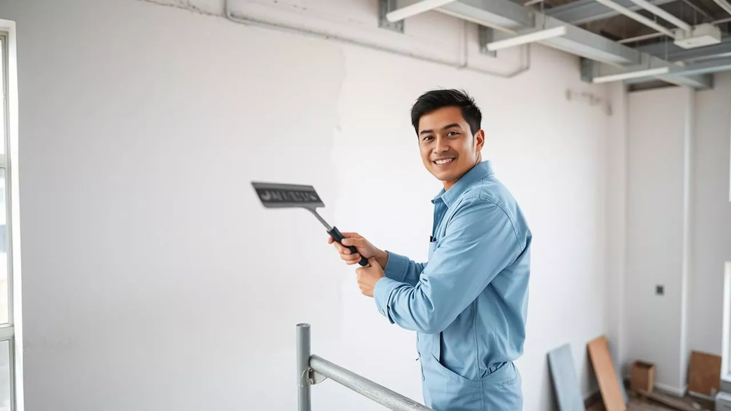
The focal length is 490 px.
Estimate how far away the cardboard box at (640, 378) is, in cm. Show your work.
Opposite edges: (642, 360), (642, 390)
Real size ≈ 28.0 cm
Size in pixels = 390 - 360 = 30 px
Depth = focal length · real size / size in pixels = 490 · 28.0 / 30 = 457.3 cm
